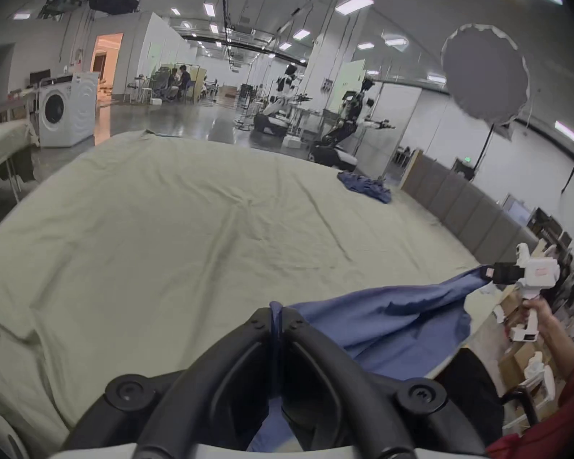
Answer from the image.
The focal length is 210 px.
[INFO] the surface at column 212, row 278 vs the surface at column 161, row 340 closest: the surface at column 161, row 340
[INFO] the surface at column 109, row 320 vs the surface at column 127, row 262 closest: the surface at column 109, row 320
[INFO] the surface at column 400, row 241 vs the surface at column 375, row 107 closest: the surface at column 400, row 241
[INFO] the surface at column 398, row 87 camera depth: 256 centimeters
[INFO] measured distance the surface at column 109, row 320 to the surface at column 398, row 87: 403 centimeters
